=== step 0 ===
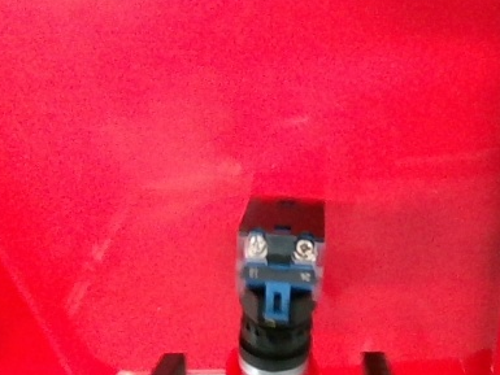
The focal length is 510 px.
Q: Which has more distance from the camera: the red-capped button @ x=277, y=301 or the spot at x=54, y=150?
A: the spot at x=54, y=150
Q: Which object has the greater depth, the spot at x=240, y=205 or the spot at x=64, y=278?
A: the spot at x=64, y=278
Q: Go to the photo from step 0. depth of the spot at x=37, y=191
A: about 20.6 centimeters
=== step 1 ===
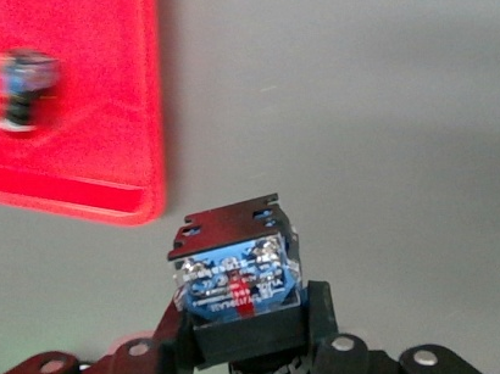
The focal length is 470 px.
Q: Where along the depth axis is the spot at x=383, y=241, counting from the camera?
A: about 43.7 centimeters
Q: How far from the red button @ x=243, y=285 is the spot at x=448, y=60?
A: about 28.2 centimeters
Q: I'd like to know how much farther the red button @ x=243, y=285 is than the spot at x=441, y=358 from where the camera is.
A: about 2.4 centimeters
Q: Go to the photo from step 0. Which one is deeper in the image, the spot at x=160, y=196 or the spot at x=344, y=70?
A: the spot at x=160, y=196
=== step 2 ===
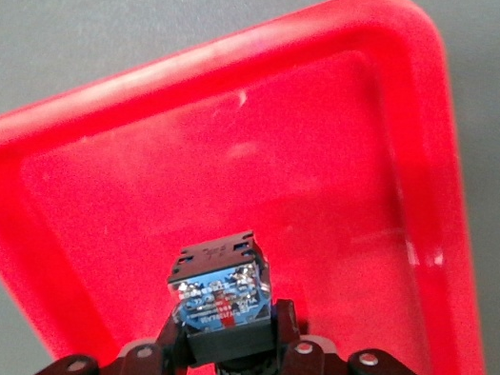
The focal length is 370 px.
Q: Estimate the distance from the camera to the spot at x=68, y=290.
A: about 24.6 centimeters
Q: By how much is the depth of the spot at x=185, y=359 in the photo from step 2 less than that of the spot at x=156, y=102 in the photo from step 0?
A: 4.1 centimeters
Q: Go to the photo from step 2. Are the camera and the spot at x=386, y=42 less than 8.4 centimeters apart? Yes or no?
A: no
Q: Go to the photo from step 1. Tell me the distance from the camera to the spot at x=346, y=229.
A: about 43.9 centimeters
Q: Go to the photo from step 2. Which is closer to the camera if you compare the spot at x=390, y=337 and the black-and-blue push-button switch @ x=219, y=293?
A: the black-and-blue push-button switch @ x=219, y=293
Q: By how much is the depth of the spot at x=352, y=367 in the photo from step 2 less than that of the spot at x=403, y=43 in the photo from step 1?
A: 23.3 centimeters
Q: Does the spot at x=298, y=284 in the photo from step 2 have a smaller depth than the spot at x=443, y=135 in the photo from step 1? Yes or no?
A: yes
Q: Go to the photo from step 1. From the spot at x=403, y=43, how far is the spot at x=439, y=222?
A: about 16.7 centimeters
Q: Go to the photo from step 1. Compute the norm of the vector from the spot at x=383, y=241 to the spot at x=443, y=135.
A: about 11.9 centimeters
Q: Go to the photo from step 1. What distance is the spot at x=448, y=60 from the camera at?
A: about 33.8 centimeters
